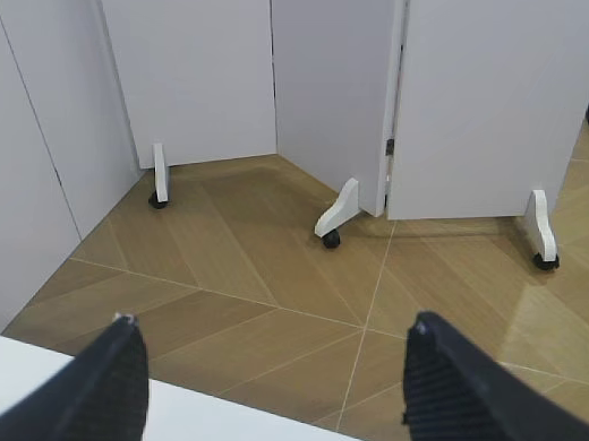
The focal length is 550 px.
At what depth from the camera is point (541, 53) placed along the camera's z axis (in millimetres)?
1114

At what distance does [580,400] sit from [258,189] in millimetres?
924

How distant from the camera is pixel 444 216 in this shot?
139.8 centimetres

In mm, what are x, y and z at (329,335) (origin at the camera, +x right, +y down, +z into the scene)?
(73, 242, 1179)

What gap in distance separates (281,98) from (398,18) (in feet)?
1.573

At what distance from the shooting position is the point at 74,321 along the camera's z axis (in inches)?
48.16

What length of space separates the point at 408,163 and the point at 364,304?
338 millimetres

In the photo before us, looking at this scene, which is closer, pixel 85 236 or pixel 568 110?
pixel 568 110

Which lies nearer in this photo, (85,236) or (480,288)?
(480,288)

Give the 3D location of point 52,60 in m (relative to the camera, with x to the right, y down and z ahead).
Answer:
(-0.522, -0.346, 1.188)

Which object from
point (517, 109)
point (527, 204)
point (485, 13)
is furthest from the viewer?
point (527, 204)

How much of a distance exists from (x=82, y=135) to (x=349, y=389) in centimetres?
86.4

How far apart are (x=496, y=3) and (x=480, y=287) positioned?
0.603m

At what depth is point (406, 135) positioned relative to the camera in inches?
48.37

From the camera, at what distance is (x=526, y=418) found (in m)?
0.079

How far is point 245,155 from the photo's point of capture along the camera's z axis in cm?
160.1

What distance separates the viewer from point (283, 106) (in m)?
1.485

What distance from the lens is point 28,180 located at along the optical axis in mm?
1192

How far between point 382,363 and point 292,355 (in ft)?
0.589

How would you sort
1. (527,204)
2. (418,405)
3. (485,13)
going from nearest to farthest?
(418,405) → (485,13) → (527,204)

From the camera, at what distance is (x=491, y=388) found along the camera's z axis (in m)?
0.087

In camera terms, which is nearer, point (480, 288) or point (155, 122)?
point (480, 288)

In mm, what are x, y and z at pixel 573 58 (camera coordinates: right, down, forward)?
(552, -322, 1123)
